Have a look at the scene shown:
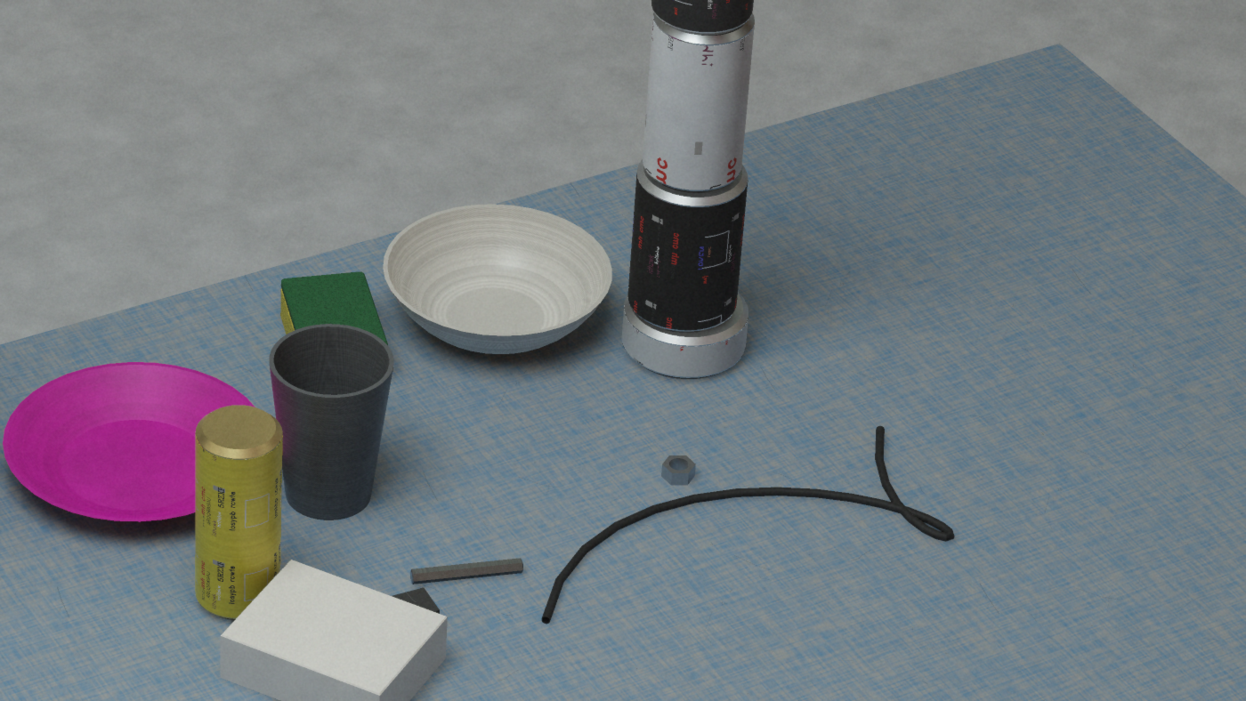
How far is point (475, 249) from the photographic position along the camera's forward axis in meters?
3.047

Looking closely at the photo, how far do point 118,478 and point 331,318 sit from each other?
19.9cm

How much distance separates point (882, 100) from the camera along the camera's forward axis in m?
3.268

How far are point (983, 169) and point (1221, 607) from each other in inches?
20.05

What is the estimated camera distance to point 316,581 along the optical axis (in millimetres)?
2717

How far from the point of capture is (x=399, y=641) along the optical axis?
2.674m

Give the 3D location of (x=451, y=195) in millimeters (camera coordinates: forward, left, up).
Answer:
(4412, 172, 156)

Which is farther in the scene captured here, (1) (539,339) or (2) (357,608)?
(1) (539,339)

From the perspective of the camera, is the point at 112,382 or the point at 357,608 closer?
the point at 357,608

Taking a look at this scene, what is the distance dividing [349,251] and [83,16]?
64.75 inches

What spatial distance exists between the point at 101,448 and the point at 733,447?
41.7 cm

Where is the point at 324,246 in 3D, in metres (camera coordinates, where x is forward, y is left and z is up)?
(4.325, 0.294, 0.102)

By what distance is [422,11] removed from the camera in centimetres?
469.3

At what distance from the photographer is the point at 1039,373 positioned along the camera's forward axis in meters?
3.000

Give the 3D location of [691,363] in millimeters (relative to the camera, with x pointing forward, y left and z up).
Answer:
(2958, -47, -9)

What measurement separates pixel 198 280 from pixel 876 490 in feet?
4.949

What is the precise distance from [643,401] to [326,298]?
0.226 metres

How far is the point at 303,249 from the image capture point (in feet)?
14.170

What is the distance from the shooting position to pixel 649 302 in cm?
294.4

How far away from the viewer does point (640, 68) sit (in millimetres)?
4624

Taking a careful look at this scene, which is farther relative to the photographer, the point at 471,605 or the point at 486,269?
the point at 486,269
